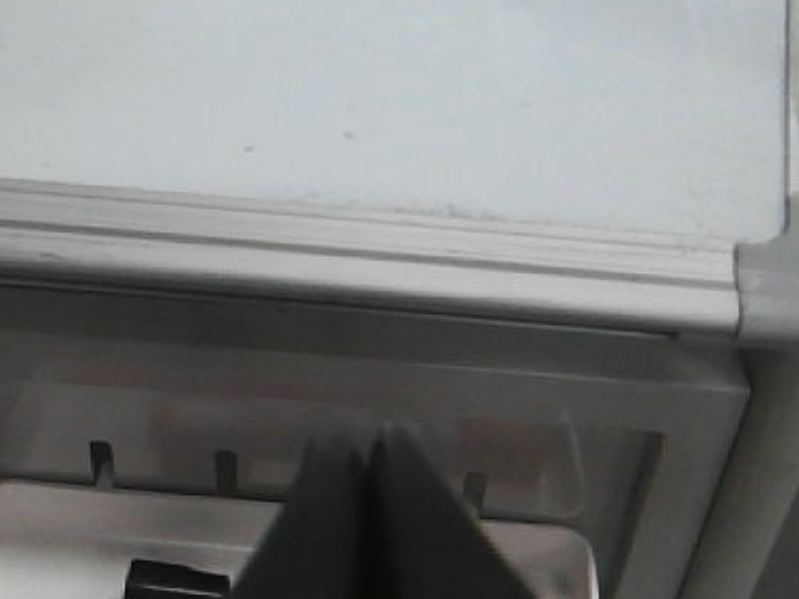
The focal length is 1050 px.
Query: If the robot turns its camera a little to the right, does the grey post at (791, 462) move toward the middle of the view? Answer in JSON.
Result: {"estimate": "yes"}
Query: To turn away from the marker tray at (24, 561), should the wrist camera pan right or left? Answer in JSON.
Result: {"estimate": "right"}
